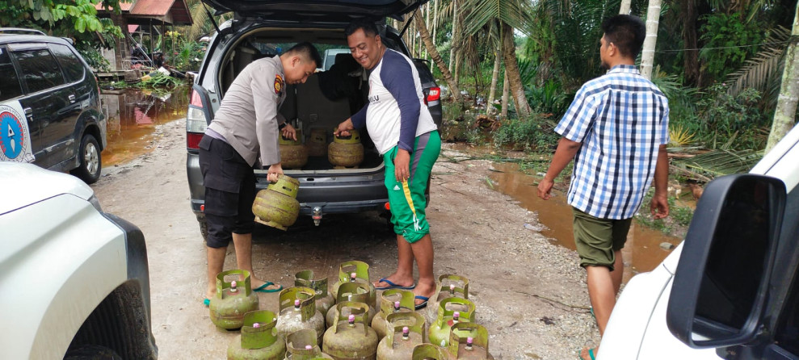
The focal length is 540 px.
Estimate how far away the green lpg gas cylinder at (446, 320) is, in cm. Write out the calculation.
Edge pixels: (445, 298), (445, 347)
Physical span ≈ 25.4 cm
Span in pixels = 347 − 298 = 49 px
Depth = focal length × physical span ÷ span in pixels = 540 × 25.4 ÷ 49 = 279.9 cm
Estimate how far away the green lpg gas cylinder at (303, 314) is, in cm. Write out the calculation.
Edge pixels: (285, 289), (285, 337)
Physical span ≈ 26.3 cm
Span in pixels = 337 − 289 = 48 px
Depth = focal length × physical span ÷ span in pixels = 540 × 26.3 ÷ 48 = 295.9 cm
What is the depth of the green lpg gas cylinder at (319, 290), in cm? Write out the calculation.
Edge pixels: (299, 271), (333, 305)
Physical span ≈ 28.7 cm
Span in pixels = √((333 − 299)² + (305 − 271)²) = 48 px
Depth = focal length × physical span ÷ span in pixels = 540 × 28.7 ÷ 48 = 322.9 cm
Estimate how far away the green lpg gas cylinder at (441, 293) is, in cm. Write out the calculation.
Edge pixels: (425, 310), (468, 281)
Physical span ≈ 30.3 cm
Span in pixels = √((468 − 425)² + (310 − 281)²) = 52 px
Depth = focal length × physical span ÷ span in pixels = 540 × 30.3 ÷ 52 = 314.7 cm
